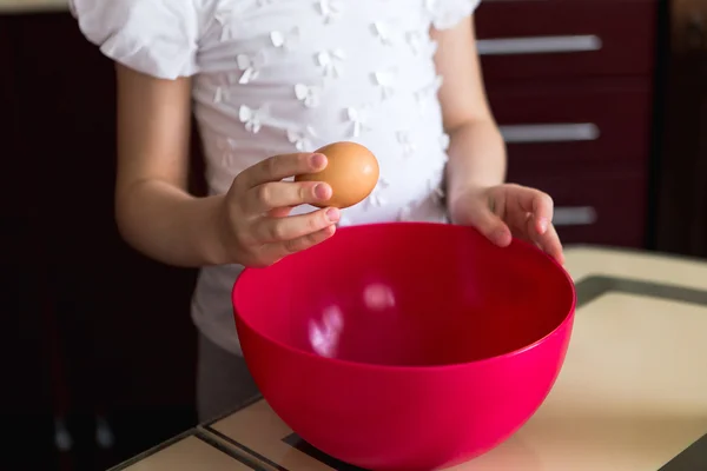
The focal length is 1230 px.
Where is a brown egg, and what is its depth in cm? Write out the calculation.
Position in the image: (347, 173)
Edge pixels: (295, 180), (375, 158)
Span in the image = √((375 − 295)² + (180 − 158)²) = 83 px
True span ≈ 5.9 cm
Depth = focal length × true span / span in the image = 1230 × 5.9 / 83 = 87.4 cm
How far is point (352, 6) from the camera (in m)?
1.056
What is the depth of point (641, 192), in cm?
195.3
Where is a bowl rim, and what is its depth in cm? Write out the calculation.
Position in the image: (415, 367)
Edge pixels: (236, 318), (575, 306)
Span in the image = √((575 − 236)² + (318 − 306)²) = 339 px
True span ≈ 21.9 cm
Depth = focal length × true span / span in the image = 1230 × 21.9 / 339 = 79.5 cm
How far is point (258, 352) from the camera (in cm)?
78.4
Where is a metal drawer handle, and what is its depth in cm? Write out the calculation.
Position in the image: (539, 45)
Edge pixels: (476, 47), (601, 42)
Span in the image = √((601 − 476)² + (47 − 42)²) = 125 px
True span ≈ 18.8 cm
Depth = focal length × true span / span in the image = 1230 × 18.8 / 125 = 185.0 cm
